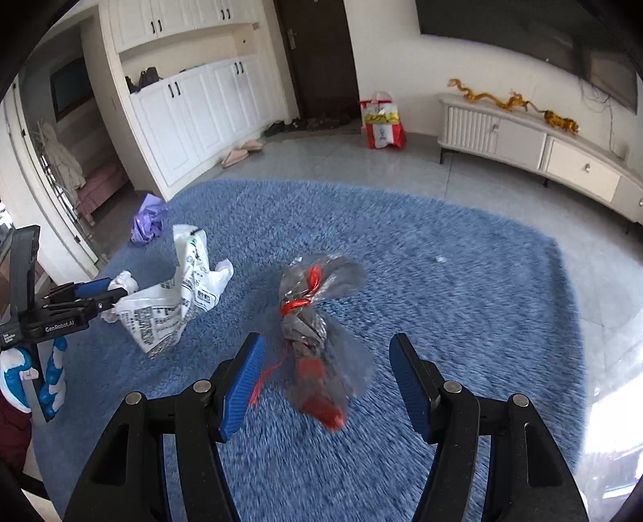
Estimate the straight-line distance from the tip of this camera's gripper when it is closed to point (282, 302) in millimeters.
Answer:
53

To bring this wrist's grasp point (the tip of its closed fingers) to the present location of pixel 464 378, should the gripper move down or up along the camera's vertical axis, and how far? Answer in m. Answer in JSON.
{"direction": "down", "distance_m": 0.026}

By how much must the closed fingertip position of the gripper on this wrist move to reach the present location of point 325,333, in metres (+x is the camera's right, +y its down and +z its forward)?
(-0.002, 0.001, 0.022)

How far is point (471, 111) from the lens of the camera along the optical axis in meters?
0.917

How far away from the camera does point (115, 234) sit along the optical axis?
1.542 metres

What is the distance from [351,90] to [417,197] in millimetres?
2309

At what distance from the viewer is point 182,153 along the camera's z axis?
154.9 centimetres

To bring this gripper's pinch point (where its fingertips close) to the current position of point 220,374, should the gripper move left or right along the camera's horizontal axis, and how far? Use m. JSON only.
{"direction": "left", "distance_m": 0.041}

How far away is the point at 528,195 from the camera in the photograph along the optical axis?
0.957 metres

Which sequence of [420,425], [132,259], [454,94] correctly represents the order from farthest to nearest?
[454,94], [132,259], [420,425]

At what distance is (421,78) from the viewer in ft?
3.608

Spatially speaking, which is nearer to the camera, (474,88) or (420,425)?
(420,425)

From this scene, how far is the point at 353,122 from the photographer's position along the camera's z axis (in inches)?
77.81

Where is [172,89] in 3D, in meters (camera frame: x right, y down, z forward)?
(-1.165, -1.384, 1.189)

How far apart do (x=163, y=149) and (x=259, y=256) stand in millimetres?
1884

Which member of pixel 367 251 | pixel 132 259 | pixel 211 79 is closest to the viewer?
pixel 367 251

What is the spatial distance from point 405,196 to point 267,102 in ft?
8.447

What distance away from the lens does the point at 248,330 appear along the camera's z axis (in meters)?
0.175

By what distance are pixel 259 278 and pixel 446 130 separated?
1.374 meters

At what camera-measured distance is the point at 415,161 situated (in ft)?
4.255

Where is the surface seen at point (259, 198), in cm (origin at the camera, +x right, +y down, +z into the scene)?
(-8.6, -9.5, 29.8)

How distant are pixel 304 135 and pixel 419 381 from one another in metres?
2.258

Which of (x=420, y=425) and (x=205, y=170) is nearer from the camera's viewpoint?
(x=420, y=425)

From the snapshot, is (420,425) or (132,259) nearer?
(420,425)

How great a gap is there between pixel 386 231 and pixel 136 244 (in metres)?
0.346

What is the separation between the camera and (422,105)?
1.248 meters

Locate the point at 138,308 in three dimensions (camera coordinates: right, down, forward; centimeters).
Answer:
(-15.1, 2.8, 15.4)
